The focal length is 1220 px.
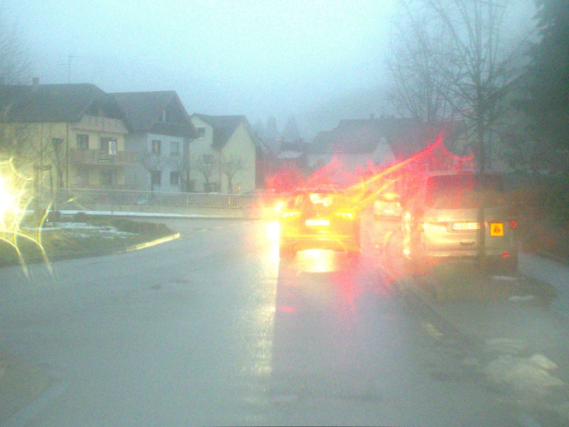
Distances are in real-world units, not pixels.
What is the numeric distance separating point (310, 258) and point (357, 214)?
140 cm

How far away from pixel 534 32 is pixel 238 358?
839 cm

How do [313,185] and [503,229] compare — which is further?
[313,185]

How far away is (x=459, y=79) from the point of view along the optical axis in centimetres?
1815

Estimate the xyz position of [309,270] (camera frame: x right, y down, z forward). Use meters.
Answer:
(0.56, 1.23, 26.54)

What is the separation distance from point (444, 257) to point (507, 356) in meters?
10.0

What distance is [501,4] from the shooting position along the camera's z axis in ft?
57.7

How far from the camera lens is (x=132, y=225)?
38.9 meters

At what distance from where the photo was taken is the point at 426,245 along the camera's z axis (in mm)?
21197

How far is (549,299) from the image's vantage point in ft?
53.8

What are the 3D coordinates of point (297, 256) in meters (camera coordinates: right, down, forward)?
(0.27, 0.93, 26.65)

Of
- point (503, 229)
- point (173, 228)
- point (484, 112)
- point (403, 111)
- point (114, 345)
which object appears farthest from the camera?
point (173, 228)

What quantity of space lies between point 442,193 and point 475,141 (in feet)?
11.2

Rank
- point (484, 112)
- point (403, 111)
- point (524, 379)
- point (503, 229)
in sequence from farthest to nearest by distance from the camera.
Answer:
point (403, 111) > point (503, 229) > point (484, 112) > point (524, 379)

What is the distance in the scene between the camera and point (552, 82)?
17.5 metres

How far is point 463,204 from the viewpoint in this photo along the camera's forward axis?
69.1ft

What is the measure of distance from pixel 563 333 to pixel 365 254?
45.4ft

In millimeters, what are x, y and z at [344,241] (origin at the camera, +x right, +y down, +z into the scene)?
(1305, 594, 26547)

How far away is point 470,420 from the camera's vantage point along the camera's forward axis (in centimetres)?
826

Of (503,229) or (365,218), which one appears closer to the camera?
(503,229)

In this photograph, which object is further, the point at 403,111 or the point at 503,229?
the point at 403,111

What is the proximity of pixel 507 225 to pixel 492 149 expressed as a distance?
3546 millimetres

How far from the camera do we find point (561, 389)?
9349mm
